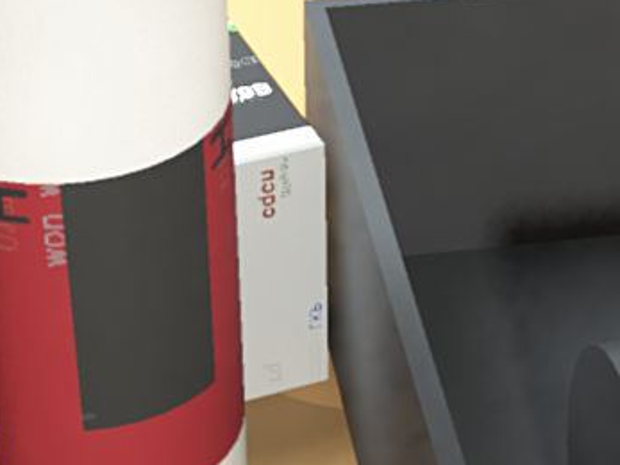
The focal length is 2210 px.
What distance is the surface at (206, 33) from the camera at? [cm] Round it. Digits only.
Answer: 38
Distance from the surface at (206, 33) to the surface at (150, 317)? [cm] Round it. Digits only.
Answer: 5
From the camera, how far is the surface at (254, 40)? [cm] Round it. Digits only.
Answer: 65
camera to the surface at (433, 415) distance pls
[cm] Round it. Digits only.
Answer: 39
How do the surface at (259, 135) and the surface at (150, 317) compare, which is closer to the camera?
Answer: surface at (150, 317)
depth of the surface at (440, 176)
[cm] Round it. Digits only.
Answer: 54
